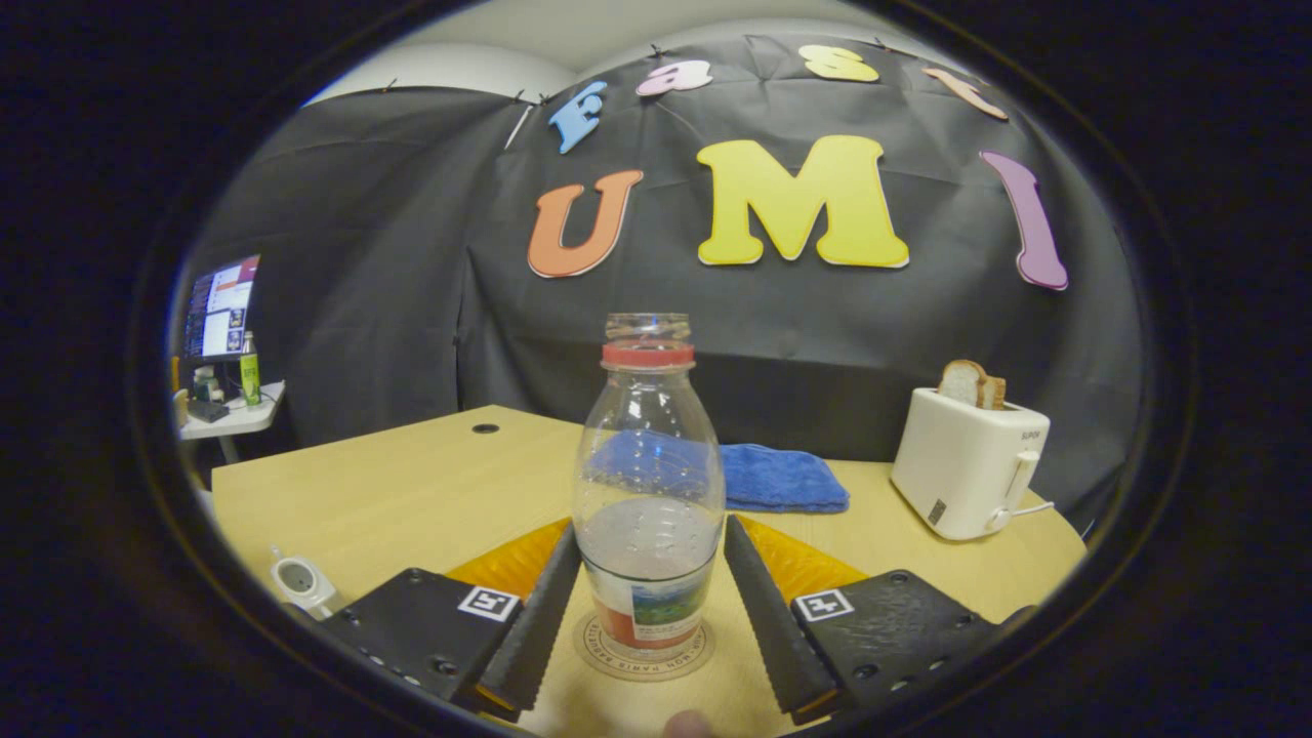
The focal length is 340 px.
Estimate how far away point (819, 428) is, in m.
0.523
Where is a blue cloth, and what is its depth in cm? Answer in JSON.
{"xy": [776, 480], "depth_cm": 38.1}
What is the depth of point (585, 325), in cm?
68.9
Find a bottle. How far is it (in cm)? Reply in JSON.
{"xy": [649, 473], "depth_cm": 10.7}
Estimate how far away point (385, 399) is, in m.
0.751
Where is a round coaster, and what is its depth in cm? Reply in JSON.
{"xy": [608, 649], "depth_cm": 14.3}
